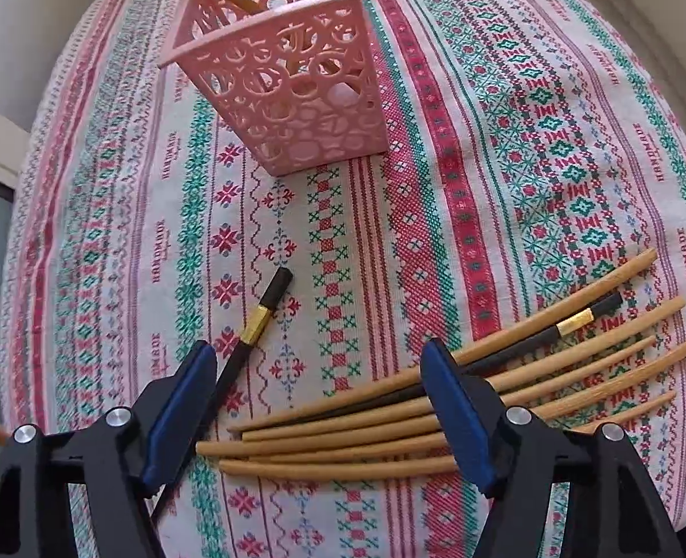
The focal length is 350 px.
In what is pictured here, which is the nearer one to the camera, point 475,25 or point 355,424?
point 355,424

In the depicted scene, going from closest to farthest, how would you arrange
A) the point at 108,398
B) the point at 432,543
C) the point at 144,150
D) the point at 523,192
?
the point at 432,543, the point at 523,192, the point at 108,398, the point at 144,150

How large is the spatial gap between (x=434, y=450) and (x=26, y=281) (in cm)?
33.1

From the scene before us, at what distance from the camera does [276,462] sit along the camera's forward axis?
149mm

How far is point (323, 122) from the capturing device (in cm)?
14.6

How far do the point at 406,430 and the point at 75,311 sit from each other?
22.6 cm

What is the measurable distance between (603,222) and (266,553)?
0.24 m

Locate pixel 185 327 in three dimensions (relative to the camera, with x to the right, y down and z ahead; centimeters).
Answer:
(-8.5, 2.7, 17.7)

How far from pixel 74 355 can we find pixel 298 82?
22.5 cm

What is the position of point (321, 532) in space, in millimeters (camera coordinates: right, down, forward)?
(-8, 124, 139)

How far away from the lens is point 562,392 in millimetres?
134

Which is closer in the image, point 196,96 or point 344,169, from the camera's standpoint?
point 344,169

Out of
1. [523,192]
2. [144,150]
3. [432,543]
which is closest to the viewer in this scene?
[432,543]

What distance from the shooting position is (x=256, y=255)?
0.18 meters

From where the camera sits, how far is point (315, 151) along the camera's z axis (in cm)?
16.8

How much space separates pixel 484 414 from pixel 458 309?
3.14 inches

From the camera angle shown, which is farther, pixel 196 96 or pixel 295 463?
pixel 196 96

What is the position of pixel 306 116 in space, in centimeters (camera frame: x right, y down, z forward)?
(-1.5, -7.0, 14.0)

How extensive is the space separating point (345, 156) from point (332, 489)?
0.17m

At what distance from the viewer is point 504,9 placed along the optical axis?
185mm

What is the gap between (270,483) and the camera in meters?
0.15

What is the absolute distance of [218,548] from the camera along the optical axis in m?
0.14

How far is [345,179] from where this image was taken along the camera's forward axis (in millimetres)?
177
